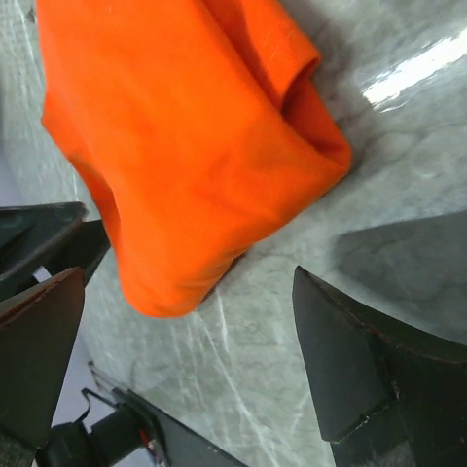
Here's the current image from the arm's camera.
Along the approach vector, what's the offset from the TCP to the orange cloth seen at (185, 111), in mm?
52
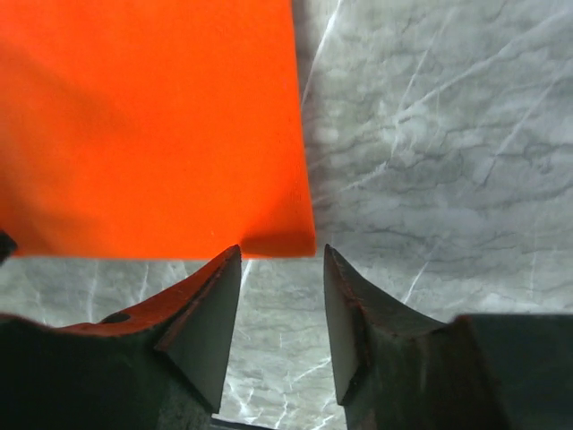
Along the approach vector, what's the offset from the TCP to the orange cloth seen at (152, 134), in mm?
35
